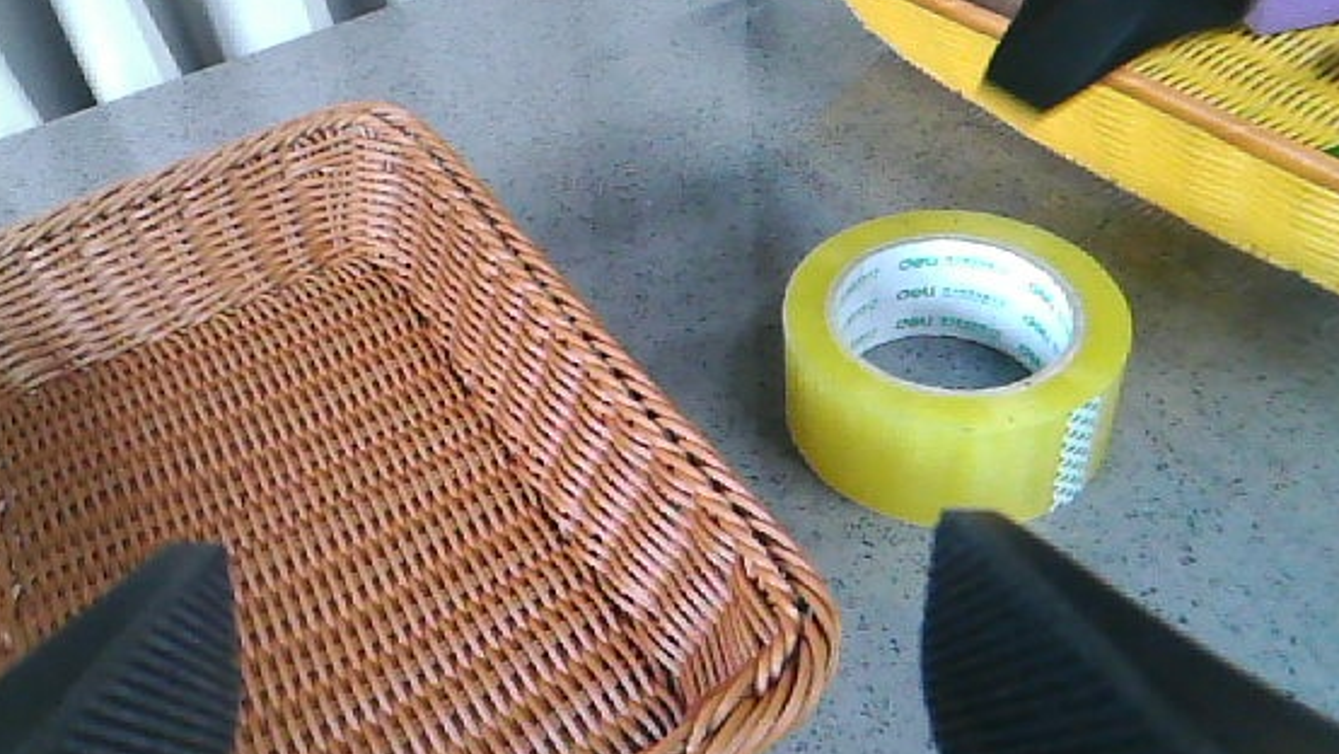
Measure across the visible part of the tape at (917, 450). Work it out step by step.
True size: about 10.3 cm
Edge pixels: (786, 367), (1122, 367)
Size in the image = 1122 - 786 = 336 px
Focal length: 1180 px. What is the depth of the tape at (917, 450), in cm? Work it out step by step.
Depth = focal length * true size / size in the image = 1180 * 10.3 / 336 = 36.2 cm
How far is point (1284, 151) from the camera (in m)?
0.403
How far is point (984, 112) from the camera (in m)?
0.561
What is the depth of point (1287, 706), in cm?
7.6
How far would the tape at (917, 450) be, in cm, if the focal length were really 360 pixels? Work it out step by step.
Depth = focal length * true size / size in the image = 360 * 10.3 / 336 = 11.0 cm
